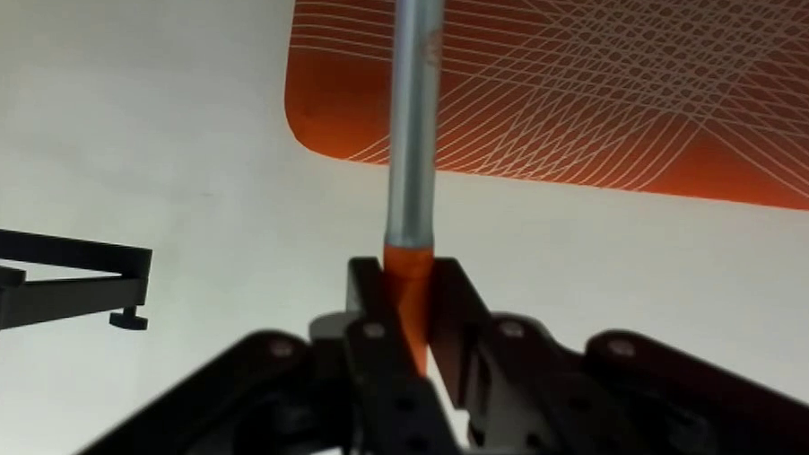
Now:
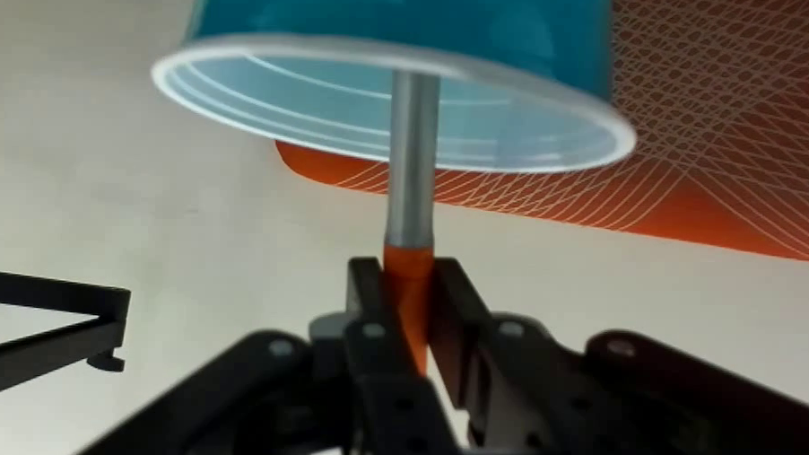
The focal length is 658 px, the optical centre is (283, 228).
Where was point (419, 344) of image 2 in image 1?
on the gripper
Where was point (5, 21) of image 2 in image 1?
[15, 17]
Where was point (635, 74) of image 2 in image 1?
[646, 28]
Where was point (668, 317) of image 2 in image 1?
[689, 281]
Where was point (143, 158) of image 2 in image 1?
[155, 145]
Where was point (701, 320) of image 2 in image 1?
[723, 283]
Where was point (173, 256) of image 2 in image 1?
[187, 241]
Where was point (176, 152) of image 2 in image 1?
[187, 137]
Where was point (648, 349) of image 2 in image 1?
on the gripper
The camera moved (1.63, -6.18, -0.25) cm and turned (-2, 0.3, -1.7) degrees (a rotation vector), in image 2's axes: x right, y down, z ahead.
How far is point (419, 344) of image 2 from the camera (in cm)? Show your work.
In image 1: it moves with the camera, so can't triangulate
Depth ≈ 16.5 cm
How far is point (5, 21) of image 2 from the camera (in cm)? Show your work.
In image 1: (15, 17)
Lens distortion: small
With the camera's turn undone = (15, 17) rotated by (2, -0.3, 1.7) degrees = (15, -17)
Parallax in y = -17 - 21 = -38 px
Pixels from centre = -17 - 228 = -245 px
Depth = (focal length * move down - pixels from centre * move ahead) / parallax = (658 * (-6.18) - (-245) * (-0.25)) / (-38) = (-4066.44 - 61.25) / (-38) = -4127.69 / (-38) = 108.6 cm
